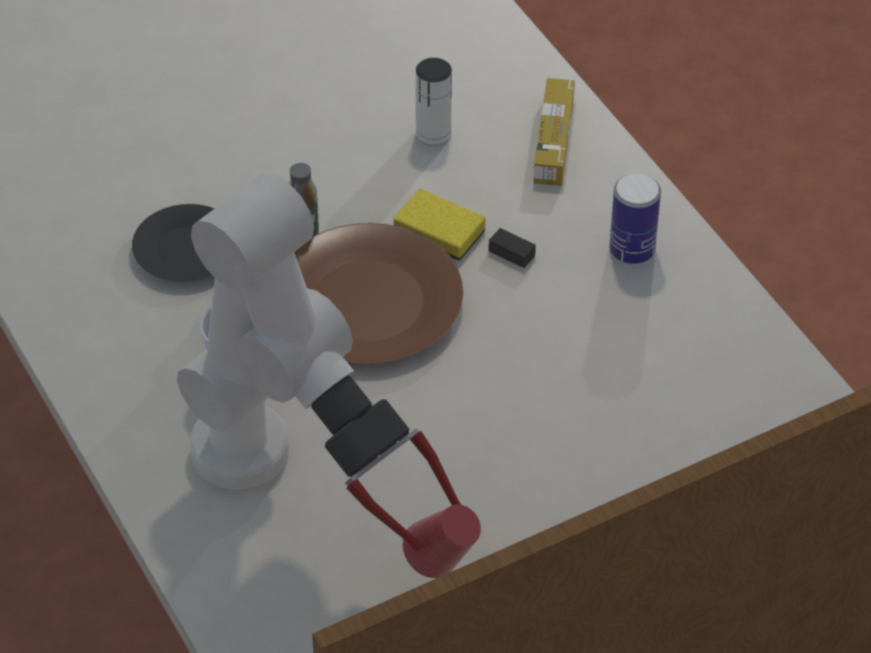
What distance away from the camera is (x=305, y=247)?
346.5cm

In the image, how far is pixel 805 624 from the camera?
2894 millimetres

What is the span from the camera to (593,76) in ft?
16.025

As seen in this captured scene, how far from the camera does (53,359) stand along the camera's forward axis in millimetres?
3351

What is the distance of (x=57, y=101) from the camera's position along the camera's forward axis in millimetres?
3696

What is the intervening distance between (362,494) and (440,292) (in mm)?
545

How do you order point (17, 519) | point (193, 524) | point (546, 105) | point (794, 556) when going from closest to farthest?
point (794, 556)
point (193, 524)
point (546, 105)
point (17, 519)

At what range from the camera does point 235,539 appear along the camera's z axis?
3.146m

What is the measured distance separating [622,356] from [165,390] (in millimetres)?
623

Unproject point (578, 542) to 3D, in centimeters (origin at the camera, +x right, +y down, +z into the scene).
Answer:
(14.7, 22.2, 251.1)

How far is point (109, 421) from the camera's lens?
327.7 centimetres

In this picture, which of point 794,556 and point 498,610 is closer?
point 498,610

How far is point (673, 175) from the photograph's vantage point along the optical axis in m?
4.696

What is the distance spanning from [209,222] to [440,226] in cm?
71.3

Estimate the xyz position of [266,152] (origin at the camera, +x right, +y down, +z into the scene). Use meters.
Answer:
(-0.249, -0.257, 3.623)

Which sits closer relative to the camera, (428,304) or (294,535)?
(294,535)

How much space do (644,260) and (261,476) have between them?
0.657 meters
